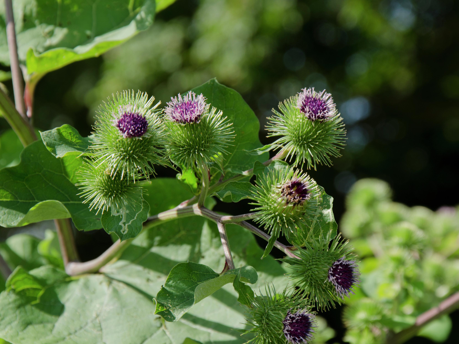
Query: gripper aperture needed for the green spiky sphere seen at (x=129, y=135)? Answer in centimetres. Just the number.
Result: 3.2
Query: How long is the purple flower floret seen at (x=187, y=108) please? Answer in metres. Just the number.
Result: 0.019
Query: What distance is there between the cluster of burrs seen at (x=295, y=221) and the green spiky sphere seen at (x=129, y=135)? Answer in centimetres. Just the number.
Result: 8.0
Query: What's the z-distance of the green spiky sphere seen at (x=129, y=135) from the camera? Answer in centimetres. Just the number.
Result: 24.7
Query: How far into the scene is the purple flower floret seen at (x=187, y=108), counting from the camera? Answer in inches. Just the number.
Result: 10.1
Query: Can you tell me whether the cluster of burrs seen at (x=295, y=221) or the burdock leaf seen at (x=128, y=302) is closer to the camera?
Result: cluster of burrs
